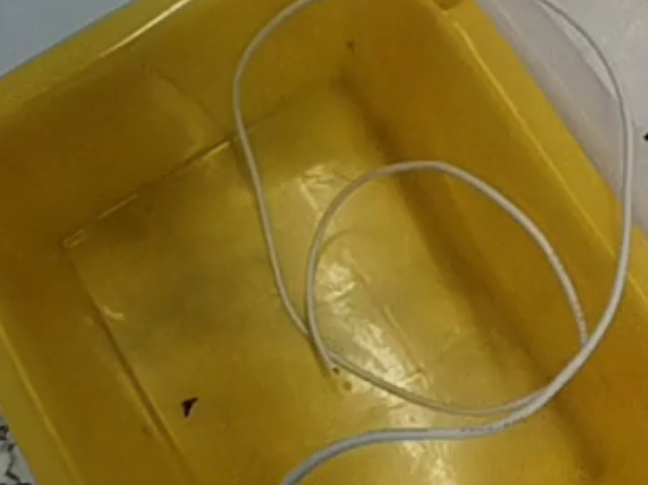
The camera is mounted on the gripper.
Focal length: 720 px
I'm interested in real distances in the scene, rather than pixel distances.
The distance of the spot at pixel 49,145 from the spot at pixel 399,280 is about 102 millimetres.
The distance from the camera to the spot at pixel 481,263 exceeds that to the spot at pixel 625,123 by 62 millimetres.
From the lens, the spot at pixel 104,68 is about 137 millimetres away.
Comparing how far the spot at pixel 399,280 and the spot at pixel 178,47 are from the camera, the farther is the spot at pixel 399,280.
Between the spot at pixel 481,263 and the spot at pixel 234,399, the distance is 77 millimetres.
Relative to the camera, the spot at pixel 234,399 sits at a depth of 194 millimetres.
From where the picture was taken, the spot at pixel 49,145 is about 148 millimetres away.
